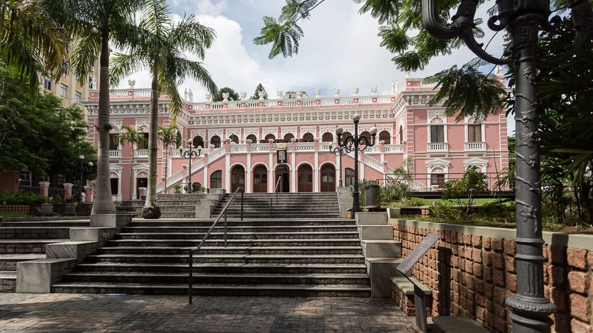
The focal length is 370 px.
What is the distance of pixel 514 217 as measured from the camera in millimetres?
5570

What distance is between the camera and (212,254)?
349 inches

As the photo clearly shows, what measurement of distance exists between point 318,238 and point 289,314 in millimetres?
3557

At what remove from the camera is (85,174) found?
28531 millimetres

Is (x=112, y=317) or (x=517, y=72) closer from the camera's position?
(x=517, y=72)

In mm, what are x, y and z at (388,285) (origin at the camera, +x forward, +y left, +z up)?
(6926, -1723, -2235)

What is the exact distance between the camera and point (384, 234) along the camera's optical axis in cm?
850

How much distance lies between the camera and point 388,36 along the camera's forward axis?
661 centimetres

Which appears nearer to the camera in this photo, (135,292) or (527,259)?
(527,259)

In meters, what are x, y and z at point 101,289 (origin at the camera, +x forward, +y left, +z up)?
(7.44, 3.95, -2.49)

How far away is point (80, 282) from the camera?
308 inches

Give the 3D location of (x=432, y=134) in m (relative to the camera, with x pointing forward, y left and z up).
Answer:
(28.56, -10.57, 2.47)

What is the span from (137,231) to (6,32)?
5.41 metres

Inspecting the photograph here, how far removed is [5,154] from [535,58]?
25364 millimetres

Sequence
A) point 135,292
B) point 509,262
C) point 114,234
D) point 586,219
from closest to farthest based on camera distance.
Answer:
point 509,262
point 586,219
point 135,292
point 114,234

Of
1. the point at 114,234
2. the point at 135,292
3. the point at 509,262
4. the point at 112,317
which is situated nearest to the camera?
the point at 509,262

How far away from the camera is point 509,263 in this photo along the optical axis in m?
3.64

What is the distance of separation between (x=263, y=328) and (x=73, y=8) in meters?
9.34

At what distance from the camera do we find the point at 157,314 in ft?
19.5

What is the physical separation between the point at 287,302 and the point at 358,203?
5369mm

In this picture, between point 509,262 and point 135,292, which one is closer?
point 509,262

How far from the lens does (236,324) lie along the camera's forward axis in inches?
214

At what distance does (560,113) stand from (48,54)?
999 centimetres
